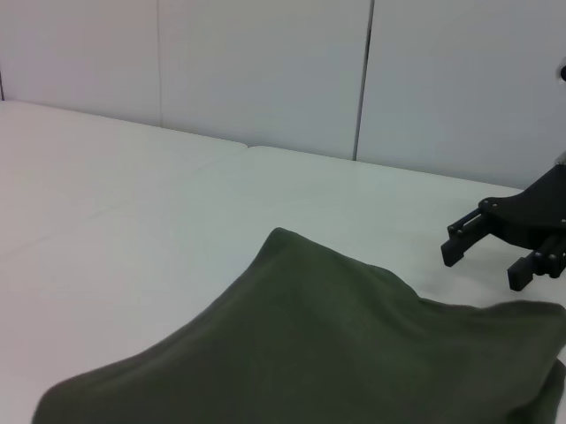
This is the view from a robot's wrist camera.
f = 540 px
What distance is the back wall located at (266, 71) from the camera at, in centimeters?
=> 88.8 cm
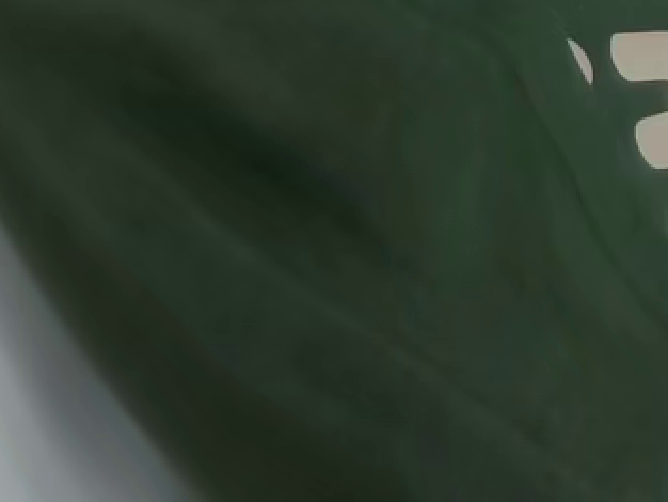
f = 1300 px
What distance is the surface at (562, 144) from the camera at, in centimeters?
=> 26.6 cm
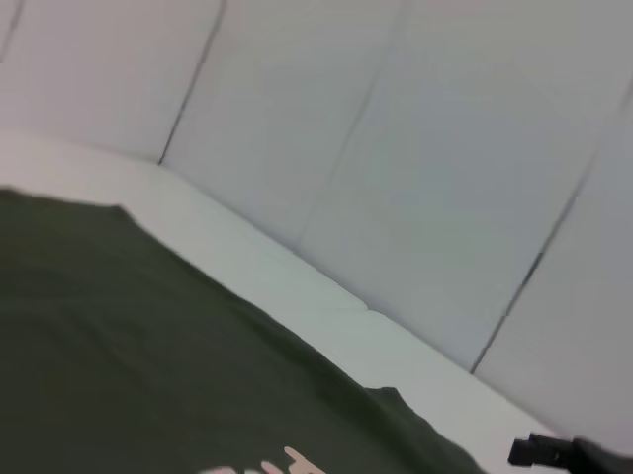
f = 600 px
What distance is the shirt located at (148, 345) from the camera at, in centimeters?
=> 49.9 cm
